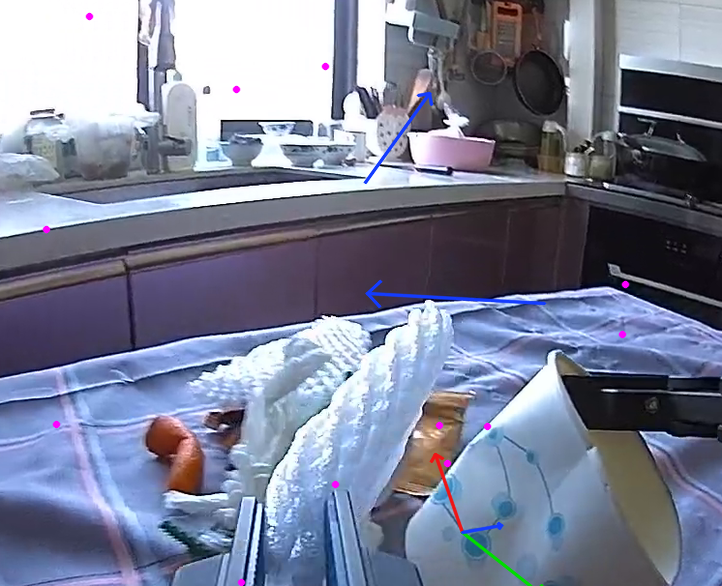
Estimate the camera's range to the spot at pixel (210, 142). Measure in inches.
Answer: 53.8 in.
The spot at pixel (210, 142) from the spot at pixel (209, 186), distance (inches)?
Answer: 6.5 in.
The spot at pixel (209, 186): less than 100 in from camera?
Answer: Yes.
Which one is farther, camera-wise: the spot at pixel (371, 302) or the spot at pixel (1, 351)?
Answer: The spot at pixel (371, 302).
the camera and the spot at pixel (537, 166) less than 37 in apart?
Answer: No.
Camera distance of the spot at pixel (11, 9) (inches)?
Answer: 41.7 in.
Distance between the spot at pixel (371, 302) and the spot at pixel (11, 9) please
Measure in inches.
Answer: 40.5 in.
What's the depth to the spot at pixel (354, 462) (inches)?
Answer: 5.6 in.
